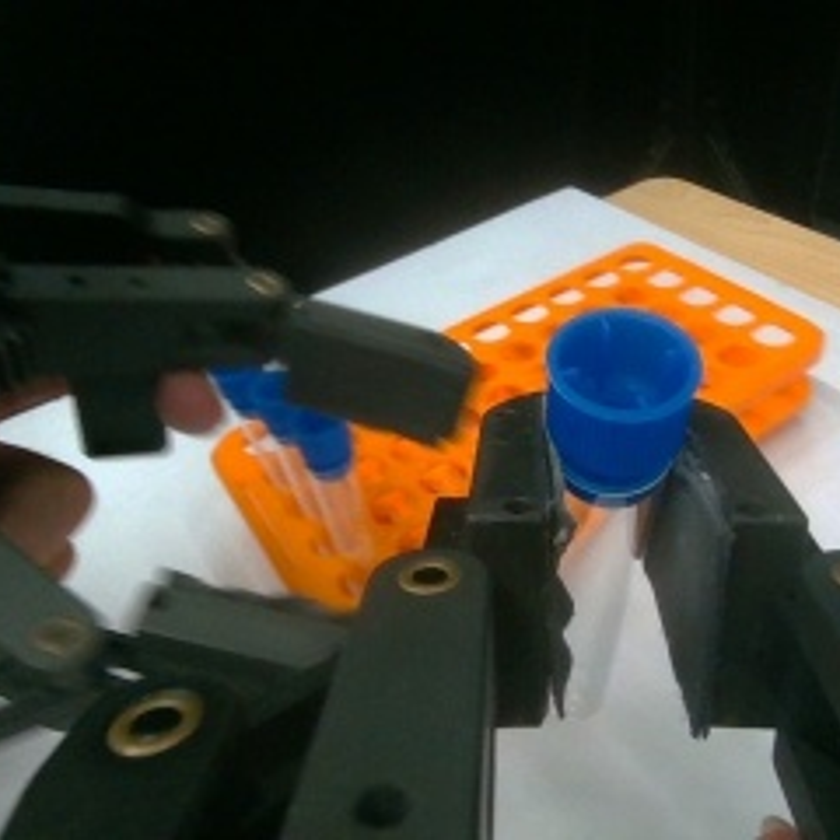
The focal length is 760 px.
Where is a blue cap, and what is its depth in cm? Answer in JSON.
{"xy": [624, 358], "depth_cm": 8.4}
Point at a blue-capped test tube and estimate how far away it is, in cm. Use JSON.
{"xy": [323, 439], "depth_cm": 20.8}
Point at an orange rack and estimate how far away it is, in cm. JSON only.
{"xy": [628, 274], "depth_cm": 38.4}
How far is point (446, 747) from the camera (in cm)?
5.1
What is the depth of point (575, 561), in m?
0.10
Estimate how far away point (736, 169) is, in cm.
152.7
